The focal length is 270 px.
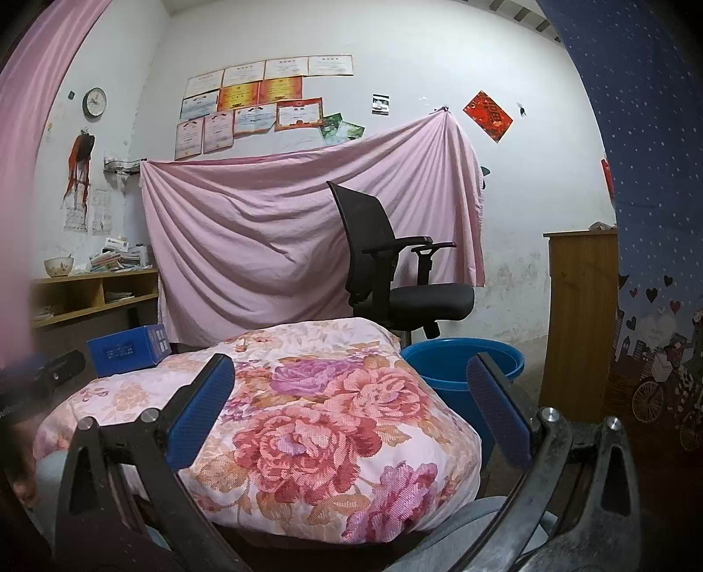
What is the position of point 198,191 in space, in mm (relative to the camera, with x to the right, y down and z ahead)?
(-810, -486, 1267)

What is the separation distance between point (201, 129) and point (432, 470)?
184.5cm

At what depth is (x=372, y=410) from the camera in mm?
268

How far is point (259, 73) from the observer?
1.304m

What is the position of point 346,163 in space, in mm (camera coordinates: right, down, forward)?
(-2, -625, 1355)

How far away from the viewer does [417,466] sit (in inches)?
7.40

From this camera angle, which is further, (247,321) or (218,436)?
(247,321)

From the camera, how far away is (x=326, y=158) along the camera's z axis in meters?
1.309

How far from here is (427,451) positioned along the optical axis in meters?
0.204

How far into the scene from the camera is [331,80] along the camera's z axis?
134.8cm

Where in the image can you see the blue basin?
(463, 362)

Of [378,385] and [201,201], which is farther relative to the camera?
[201,201]

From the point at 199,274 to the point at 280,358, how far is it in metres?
1.072

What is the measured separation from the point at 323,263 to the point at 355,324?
79.2 centimetres

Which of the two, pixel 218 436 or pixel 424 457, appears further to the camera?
pixel 218 436

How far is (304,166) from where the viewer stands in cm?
130.6

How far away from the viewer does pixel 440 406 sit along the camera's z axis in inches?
11.73

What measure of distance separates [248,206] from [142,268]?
0.665m
